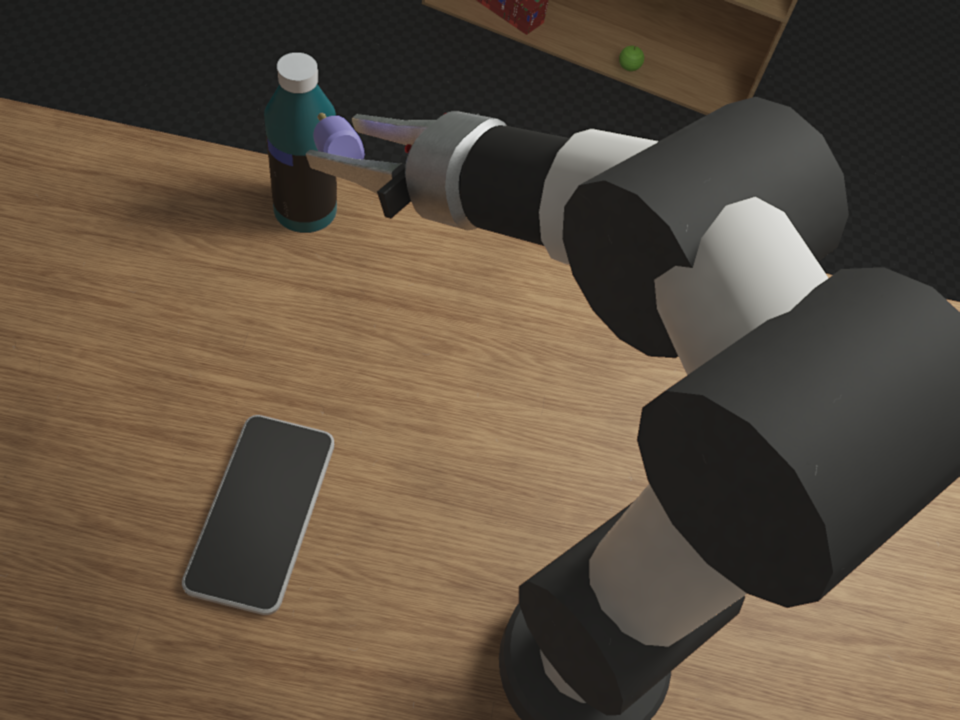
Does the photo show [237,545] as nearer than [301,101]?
Yes

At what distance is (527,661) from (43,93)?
192.6cm

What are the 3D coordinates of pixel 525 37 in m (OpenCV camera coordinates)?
(0.110, -0.779, 2.397)

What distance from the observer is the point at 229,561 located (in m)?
0.716

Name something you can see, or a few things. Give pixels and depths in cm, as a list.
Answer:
- bottle (289, 143): 79.1 cm

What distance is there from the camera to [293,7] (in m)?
2.371

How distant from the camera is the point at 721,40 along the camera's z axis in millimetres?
2367

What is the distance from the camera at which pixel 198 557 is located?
715 mm

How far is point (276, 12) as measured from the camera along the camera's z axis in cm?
235.6

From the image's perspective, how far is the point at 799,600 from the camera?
0.347 m

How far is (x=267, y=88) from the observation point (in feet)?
7.298

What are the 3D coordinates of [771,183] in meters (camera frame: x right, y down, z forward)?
(0.128, -0.077, 0.434)

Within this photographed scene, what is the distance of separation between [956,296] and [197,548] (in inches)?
74.68

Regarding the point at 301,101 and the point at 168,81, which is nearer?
the point at 301,101

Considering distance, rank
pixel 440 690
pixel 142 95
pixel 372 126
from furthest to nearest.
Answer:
pixel 142 95, pixel 440 690, pixel 372 126

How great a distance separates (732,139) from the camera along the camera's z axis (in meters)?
0.441

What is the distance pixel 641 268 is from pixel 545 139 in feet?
0.335

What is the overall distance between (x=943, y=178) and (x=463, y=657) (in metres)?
2.050
